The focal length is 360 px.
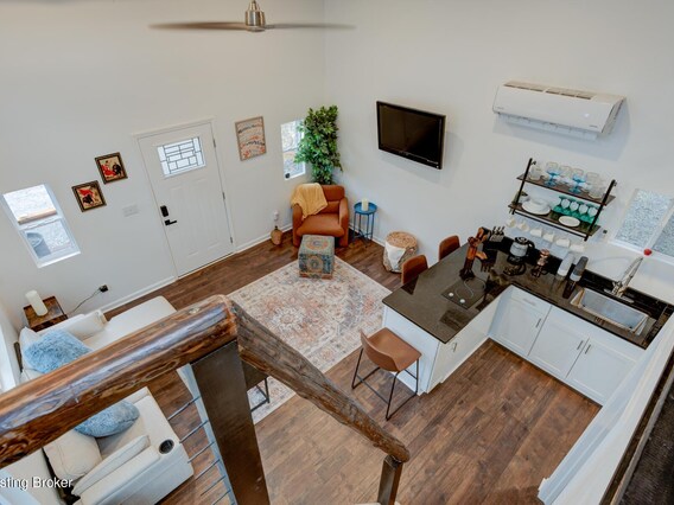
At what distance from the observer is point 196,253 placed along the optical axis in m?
5.55

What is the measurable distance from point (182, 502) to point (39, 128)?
3.91 meters

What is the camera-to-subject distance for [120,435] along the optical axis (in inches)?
117

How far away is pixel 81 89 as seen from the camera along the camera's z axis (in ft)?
12.4

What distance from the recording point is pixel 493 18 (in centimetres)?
386

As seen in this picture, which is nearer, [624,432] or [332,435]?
[624,432]

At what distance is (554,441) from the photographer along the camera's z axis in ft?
11.9

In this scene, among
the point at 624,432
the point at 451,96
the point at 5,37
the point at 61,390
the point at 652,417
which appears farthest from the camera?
the point at 451,96

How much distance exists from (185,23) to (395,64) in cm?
266

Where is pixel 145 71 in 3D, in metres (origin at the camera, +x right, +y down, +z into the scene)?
(-2.23, -2.10, 4.14)

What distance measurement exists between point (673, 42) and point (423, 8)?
2445 millimetres

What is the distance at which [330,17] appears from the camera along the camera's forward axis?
539 cm

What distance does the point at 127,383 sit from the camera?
54cm

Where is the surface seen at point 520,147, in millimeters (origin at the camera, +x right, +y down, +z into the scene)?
(2002, -1151, 4092)

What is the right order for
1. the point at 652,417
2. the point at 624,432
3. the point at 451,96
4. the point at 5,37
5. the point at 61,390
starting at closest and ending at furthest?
the point at 61,390 < the point at 652,417 < the point at 624,432 < the point at 5,37 < the point at 451,96

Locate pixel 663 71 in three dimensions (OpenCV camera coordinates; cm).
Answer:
(267, -148, 311)

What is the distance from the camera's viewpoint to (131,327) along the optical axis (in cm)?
407

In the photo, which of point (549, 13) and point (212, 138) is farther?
point (212, 138)

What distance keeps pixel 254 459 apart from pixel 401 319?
309 cm

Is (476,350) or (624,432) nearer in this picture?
(624,432)

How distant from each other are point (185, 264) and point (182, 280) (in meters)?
0.24

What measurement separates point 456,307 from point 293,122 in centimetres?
400

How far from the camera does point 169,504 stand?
305cm
